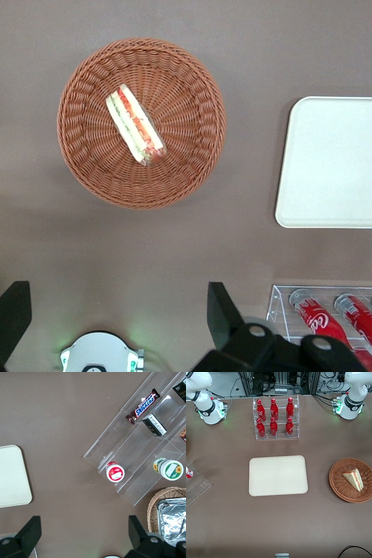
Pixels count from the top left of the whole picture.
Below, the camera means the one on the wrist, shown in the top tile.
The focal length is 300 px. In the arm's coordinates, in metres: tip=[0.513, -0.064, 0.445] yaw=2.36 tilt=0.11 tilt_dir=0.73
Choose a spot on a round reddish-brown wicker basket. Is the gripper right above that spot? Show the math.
Round reddish-brown wicker basket: pixel (88, 163)
Going straight down, the gripper lands at: (137, 155)
Gap right in the image ~ -0.095 m
Gap up in the image ~ -0.011 m
Image right, in the arm's axes = (cos(yaw), sin(yaw)) = (cos(2.36), sin(2.36)) = (-0.710, 0.704)
Image up, in the arm's axes = (-sin(yaw), cos(yaw)) = (-0.704, -0.710)
Move = gap right * image right + gap up * image up = -0.095 * (-0.710, 0.704) + (-0.011) * (-0.704, -0.710) = (0.075, -0.059) m
Goal = tip + move = (0.513, -0.064) + (0.075, -0.059) = (0.588, -0.123) m
Distance to move = sqrt(0.075**2 + (-0.059)**2) = 0.095 m
Lined up (within 0.02 m)? 0.095 >= 0.02, so no
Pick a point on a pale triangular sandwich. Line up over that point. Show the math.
Pale triangular sandwich: pixel (135, 124)
Going straight down, the gripper lands at: (137, 155)
Gap right in the image ~ -0.002 m
Gap up in the image ~ 0.063 m
Image right, in the arm's axes = (cos(yaw), sin(yaw)) = (cos(2.36), sin(2.36)) = (-0.710, 0.704)
Image up, in the arm's axes = (-sin(yaw), cos(yaw)) = (-0.704, -0.710)
Move = gap right * image right + gap up * image up = -0.002 * (-0.710, 0.704) + 0.063 * (-0.704, -0.710) = (-0.043, -0.046) m
Goal = tip + move = (0.513, -0.064) + (-0.043, -0.046) = (0.470, -0.110) m
Distance to move = sqrt((-0.043)**2 + (-0.046)**2) = 0.063 m
Already lined up (within 0.02 m)? 0.063 >= 0.02, so no
